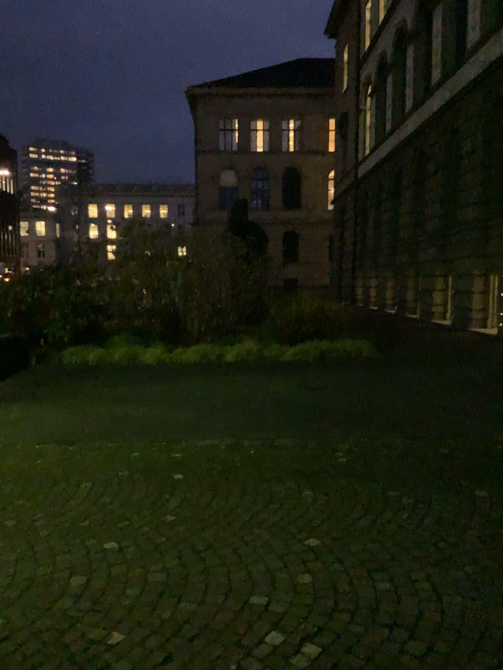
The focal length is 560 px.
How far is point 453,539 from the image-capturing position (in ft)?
11.3

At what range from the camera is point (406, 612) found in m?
2.69

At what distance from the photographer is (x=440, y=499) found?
158 inches

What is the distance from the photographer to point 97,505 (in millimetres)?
4016

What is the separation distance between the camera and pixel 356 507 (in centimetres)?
389

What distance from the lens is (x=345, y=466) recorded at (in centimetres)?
468

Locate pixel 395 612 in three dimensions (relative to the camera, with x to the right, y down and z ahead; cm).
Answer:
(70, 137, 269)

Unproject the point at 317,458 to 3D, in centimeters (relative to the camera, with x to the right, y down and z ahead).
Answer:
(58, 114, 487)

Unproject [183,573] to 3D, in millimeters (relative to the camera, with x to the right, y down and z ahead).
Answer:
(-369, 1351, 3072)

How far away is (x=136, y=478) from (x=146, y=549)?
47.0 inches

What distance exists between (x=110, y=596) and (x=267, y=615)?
32.2 inches

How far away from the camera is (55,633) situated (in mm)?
2576

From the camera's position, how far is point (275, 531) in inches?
140

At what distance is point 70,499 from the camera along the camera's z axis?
411cm
